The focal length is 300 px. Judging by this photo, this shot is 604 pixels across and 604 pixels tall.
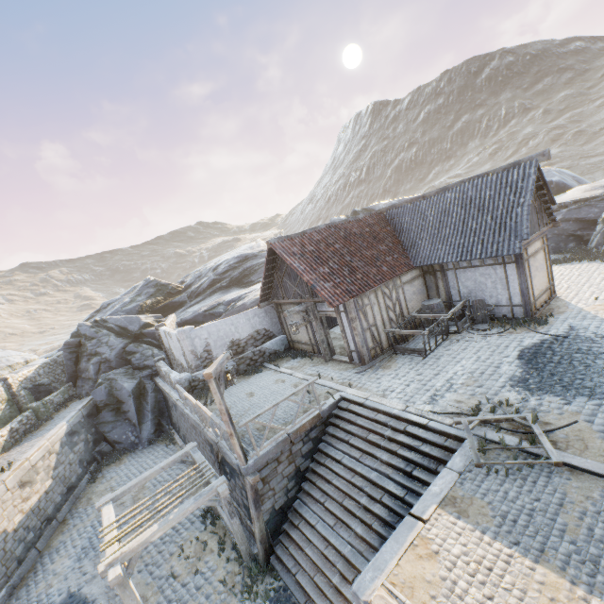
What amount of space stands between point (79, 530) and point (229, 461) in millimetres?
9402

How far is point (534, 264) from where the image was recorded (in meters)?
12.2

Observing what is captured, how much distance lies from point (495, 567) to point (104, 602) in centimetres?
1171

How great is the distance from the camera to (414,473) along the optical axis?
7.59 metres

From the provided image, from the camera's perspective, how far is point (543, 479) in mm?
5746

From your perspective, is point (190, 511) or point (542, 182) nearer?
point (190, 511)

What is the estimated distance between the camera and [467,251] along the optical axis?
1227 cm

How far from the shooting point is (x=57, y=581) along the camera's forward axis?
1077 centimetres

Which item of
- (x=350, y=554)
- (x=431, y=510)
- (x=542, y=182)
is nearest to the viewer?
(x=431, y=510)

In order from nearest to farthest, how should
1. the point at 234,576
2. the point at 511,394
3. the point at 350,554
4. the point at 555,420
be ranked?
the point at 555,420 < the point at 350,554 < the point at 511,394 < the point at 234,576

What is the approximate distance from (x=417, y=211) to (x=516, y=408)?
1062 cm

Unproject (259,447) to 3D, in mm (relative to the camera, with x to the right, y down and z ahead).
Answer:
(-1270, 4311, 8930)

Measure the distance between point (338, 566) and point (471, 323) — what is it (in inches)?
414

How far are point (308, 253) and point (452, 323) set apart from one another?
729 centimetres

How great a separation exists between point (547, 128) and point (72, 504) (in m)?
86.0

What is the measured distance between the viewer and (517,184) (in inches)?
456

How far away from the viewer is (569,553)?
455cm

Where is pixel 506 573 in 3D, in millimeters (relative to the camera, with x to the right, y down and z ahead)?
(3076, 4085, 4547)

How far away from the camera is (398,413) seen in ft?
29.0

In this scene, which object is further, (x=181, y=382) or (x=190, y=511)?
(x=181, y=382)

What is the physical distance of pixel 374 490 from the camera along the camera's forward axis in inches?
319

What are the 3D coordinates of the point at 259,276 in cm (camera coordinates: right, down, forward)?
(-401, -234, 2822)

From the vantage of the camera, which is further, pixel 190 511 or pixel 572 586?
pixel 190 511
